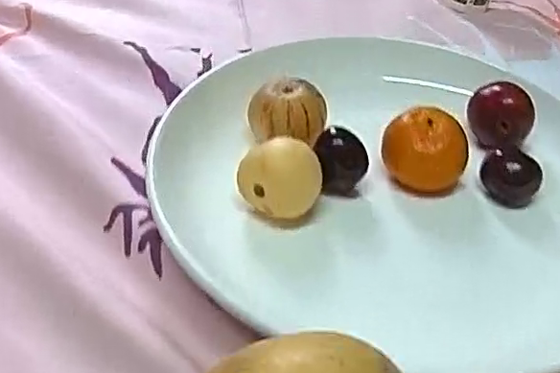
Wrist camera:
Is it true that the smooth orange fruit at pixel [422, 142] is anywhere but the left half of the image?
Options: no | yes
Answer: yes
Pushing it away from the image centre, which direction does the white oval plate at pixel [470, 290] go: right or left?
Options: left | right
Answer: right
